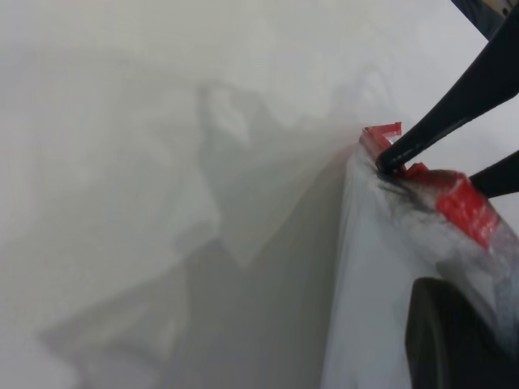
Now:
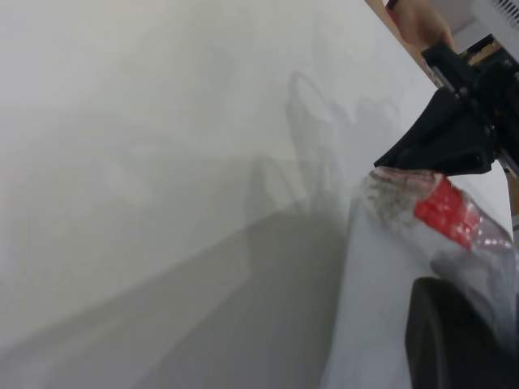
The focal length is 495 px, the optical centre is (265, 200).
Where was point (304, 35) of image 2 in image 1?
out of view
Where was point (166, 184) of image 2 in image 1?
[94, 160]
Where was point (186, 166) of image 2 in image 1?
[120, 133]
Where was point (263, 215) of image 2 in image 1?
[226, 179]
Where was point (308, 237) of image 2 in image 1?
[284, 197]
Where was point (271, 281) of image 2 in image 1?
[239, 257]
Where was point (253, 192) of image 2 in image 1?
[211, 153]
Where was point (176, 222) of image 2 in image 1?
[110, 205]
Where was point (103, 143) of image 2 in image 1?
[4, 120]
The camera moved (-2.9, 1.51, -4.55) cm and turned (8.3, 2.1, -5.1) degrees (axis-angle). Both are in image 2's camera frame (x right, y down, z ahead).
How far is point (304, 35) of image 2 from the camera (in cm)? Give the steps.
Same point in image 1: out of view, so can't triangulate
Depth by eye ≈ 44.6 cm
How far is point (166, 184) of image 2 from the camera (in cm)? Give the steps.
Same point in image 1: (94, 160)
Lens distortion: small
Corrected for the turn = (94, 160) rotated by (-8.3, -2.1, 5.1) degrees = (75, 216)
Parallax in x = 75 − 166 = -91 px
Pixels from centre = 75 − 265 = -190 px
Depth = (focal length × move right − pixels from centre × move ahead) / parallax = (495 × (-2.9) − (-190) × (-4.55)) / (-91) = (-1435.5 − 864.5) / (-91) = -2300 / (-91) = 25.3 cm
